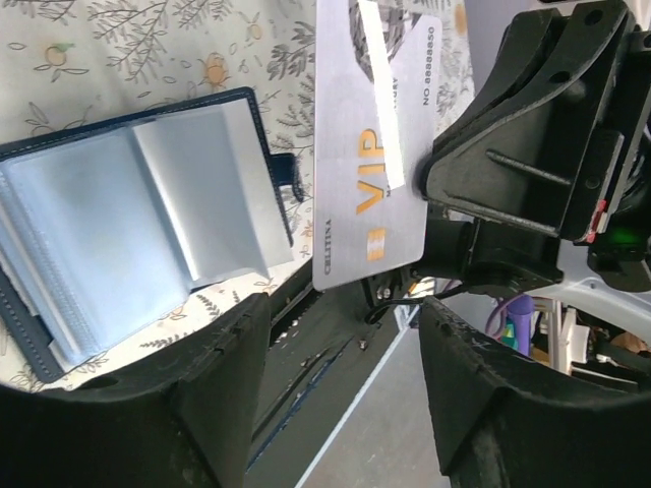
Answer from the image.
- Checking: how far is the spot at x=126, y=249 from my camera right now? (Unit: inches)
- I'd estimate 8.6 inches.
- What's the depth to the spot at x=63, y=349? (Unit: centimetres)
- I'd estimate 20.2 centimetres.
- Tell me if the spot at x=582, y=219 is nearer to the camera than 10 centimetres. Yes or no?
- No
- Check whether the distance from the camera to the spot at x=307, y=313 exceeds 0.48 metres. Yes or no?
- No
